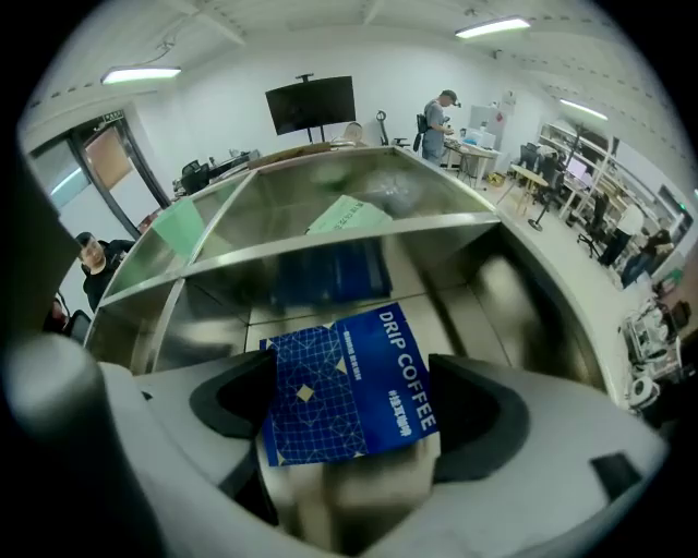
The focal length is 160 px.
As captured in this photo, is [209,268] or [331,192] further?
[331,192]

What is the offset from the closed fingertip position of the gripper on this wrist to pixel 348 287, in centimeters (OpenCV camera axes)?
(0.5, -4.4, 2.1)

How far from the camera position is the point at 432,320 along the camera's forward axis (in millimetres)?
132

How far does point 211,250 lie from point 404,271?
0.155m

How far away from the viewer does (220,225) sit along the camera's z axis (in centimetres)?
12.1

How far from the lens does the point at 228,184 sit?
0.211 m

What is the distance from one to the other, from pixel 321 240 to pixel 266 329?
10.2 centimetres

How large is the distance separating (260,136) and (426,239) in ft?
11.264

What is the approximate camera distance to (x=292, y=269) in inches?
3.99

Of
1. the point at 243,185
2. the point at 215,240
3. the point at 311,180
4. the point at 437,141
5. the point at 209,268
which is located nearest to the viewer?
the point at 209,268

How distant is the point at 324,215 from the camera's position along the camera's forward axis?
0.226 m

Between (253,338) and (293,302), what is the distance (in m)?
0.055

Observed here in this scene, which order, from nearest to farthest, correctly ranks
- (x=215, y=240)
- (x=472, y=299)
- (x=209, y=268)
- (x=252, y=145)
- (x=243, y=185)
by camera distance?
(x=209, y=268) < (x=215, y=240) < (x=472, y=299) < (x=243, y=185) < (x=252, y=145)

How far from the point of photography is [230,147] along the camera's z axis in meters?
2.055

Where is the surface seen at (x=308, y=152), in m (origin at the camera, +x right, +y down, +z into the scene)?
(-0.133, -0.382, 0.426)

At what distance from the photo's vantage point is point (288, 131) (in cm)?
192.8

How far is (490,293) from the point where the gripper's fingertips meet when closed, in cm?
13.5

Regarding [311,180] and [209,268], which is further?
[311,180]

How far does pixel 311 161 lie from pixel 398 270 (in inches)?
8.91

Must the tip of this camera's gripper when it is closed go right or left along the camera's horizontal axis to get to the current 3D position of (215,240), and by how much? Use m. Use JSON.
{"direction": "left", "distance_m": 0.107}

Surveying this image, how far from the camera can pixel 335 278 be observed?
0.116 metres

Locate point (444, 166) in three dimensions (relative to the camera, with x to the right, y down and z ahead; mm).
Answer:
(1913, -2257, 2729)

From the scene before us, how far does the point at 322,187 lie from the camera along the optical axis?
260 millimetres

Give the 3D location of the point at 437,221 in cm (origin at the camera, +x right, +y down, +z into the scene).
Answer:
(5.6, -3.5, 9.6)

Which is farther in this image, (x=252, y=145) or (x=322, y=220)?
(x=252, y=145)

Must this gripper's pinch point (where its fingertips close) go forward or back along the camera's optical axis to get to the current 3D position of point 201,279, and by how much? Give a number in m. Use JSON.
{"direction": "back", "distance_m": 0.020}

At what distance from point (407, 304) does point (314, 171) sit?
0.796ft
